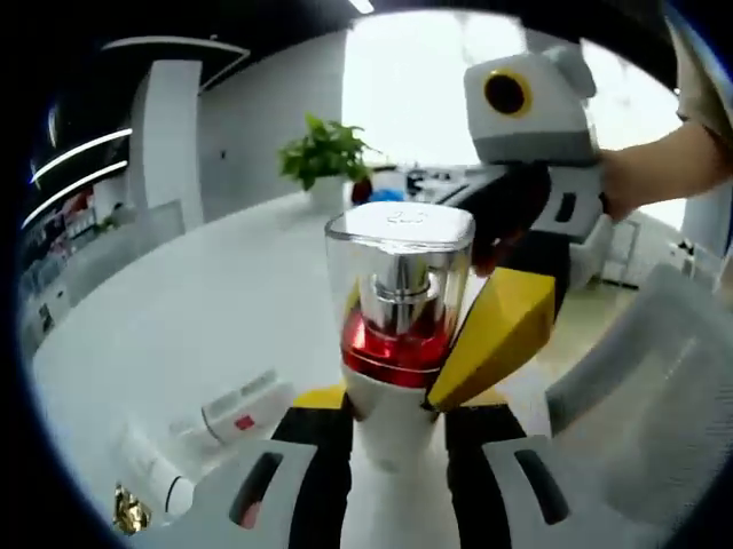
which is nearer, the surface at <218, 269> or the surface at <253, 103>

the surface at <218, 269>

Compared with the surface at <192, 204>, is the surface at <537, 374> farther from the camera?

nope

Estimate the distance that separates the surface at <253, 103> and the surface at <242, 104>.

19.3 centimetres

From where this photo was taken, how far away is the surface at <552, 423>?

15.0 centimetres

